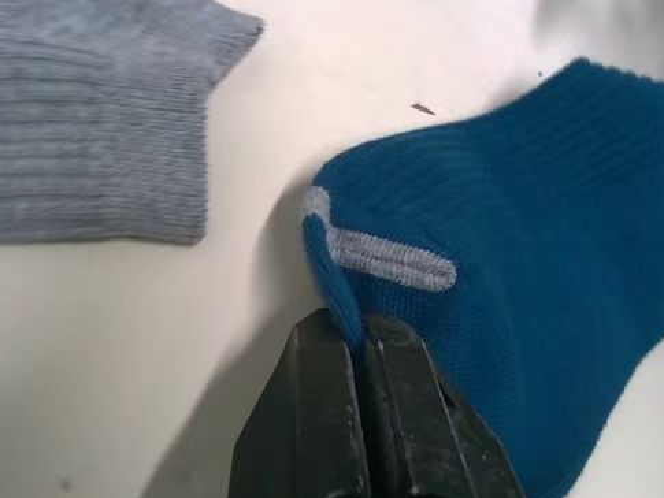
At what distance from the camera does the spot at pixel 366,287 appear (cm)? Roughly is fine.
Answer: about 10 cm
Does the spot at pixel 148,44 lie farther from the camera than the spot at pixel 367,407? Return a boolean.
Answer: true
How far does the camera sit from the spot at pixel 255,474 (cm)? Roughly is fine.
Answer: about 6 cm
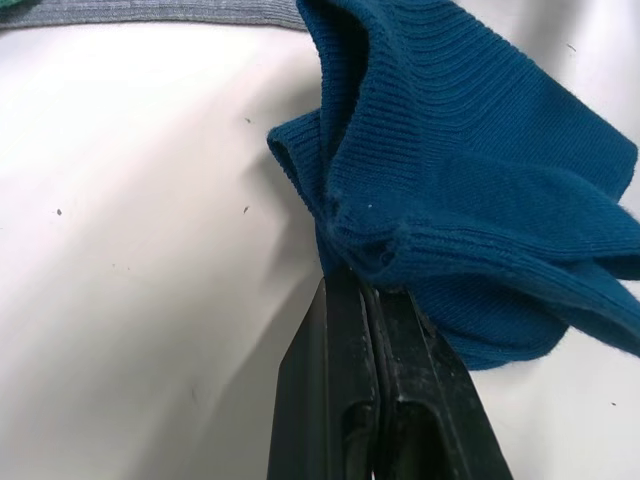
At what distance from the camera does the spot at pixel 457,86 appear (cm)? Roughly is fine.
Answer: about 10 cm
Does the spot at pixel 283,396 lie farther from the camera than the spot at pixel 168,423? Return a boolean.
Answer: false
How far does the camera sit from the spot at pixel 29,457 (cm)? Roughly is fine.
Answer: about 8 cm
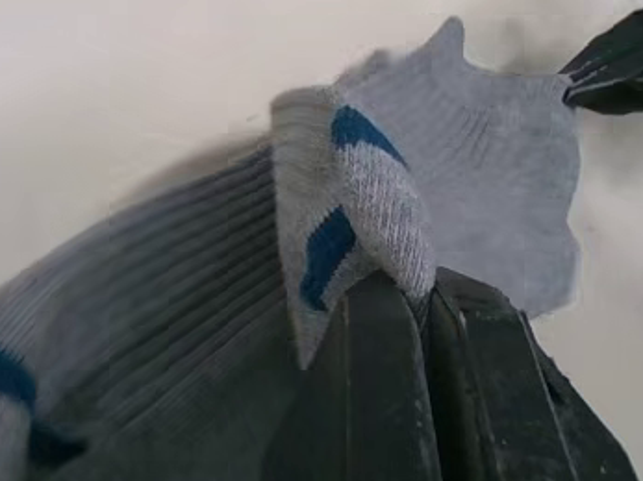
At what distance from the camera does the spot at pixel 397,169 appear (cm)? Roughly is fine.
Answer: about 10 cm
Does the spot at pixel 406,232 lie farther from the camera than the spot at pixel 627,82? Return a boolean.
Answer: false
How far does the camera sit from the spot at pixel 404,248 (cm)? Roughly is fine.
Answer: about 9 cm
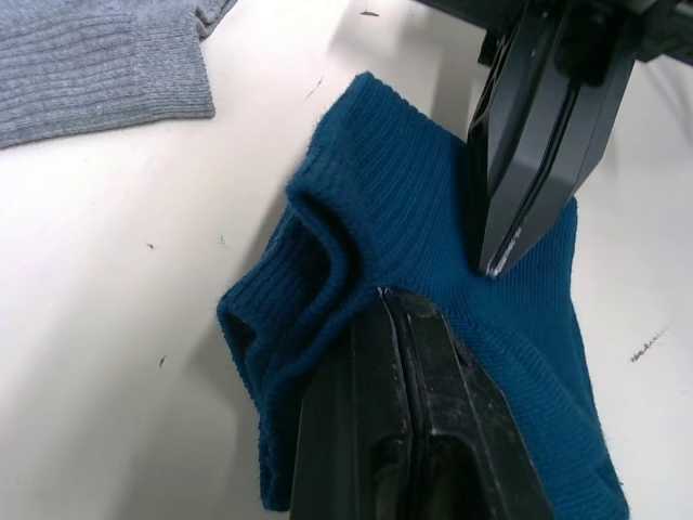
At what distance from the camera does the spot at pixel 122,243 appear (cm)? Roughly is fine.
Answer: about 11 cm
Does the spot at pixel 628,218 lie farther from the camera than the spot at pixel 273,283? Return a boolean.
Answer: true
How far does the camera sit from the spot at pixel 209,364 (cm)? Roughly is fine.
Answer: about 10 cm
